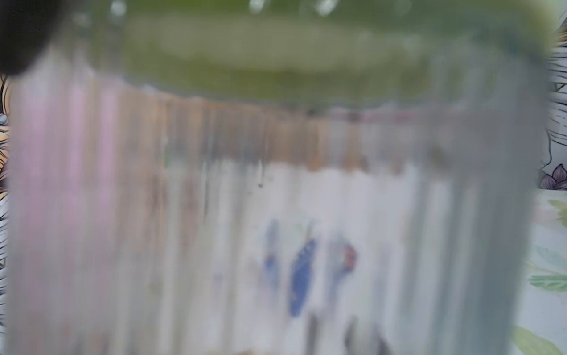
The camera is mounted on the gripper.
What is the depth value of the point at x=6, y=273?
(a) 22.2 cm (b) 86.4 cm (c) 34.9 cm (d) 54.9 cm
c
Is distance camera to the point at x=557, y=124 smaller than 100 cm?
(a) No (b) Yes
b
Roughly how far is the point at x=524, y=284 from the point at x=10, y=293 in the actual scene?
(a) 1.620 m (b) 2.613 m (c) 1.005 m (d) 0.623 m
d
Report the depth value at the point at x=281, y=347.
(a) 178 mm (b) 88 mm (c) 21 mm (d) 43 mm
a
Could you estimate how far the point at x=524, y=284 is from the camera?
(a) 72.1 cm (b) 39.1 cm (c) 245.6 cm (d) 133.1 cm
b
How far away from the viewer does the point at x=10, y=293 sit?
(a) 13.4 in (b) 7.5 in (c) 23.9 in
a
